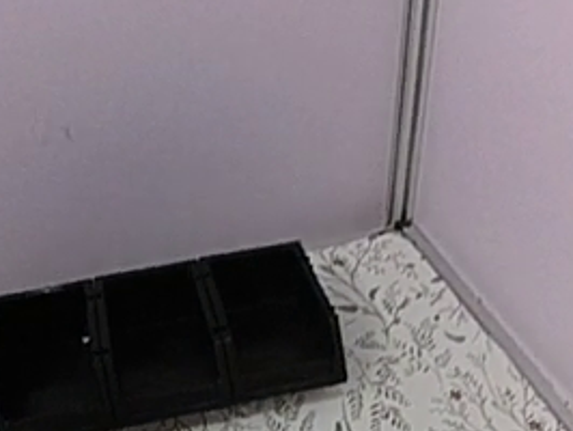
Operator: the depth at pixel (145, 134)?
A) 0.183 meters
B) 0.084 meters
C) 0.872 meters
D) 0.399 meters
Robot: C) 0.872 meters
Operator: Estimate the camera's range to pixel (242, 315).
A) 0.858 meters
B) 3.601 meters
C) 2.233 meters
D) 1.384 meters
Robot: A) 0.858 meters
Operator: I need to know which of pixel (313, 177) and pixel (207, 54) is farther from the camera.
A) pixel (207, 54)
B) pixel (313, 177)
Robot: B) pixel (313, 177)
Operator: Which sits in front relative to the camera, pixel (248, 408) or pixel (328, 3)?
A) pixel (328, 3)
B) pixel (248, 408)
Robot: B) pixel (248, 408)
